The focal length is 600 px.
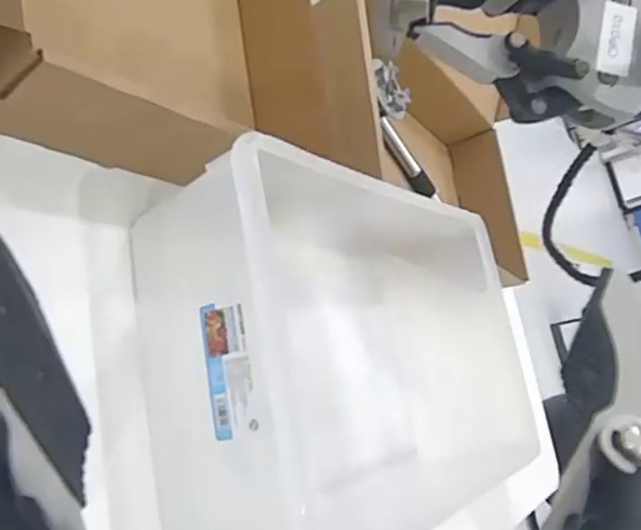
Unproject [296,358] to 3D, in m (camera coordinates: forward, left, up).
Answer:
(0.422, 0.016, -0.065)

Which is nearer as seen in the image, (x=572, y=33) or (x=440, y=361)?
(x=572, y=33)

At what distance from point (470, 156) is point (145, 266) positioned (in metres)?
0.551

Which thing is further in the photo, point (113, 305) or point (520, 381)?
point (520, 381)

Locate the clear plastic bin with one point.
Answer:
(370, 289)

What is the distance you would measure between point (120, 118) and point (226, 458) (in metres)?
0.165

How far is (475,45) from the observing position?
0.287 metres

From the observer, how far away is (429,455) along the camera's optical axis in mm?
520

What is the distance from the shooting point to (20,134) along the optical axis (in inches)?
11.03

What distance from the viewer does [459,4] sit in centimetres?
30.2

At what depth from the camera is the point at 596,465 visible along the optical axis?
0.083 meters

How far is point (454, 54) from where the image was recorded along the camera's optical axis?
0.949 feet

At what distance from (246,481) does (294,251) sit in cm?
22.3

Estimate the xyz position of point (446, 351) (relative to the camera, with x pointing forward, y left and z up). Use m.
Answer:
(0.513, -0.107, -0.073)

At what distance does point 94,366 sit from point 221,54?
0.849ft

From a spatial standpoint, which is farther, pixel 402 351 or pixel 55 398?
pixel 402 351

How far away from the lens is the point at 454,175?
773 mm

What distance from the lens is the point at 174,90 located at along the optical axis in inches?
15.38
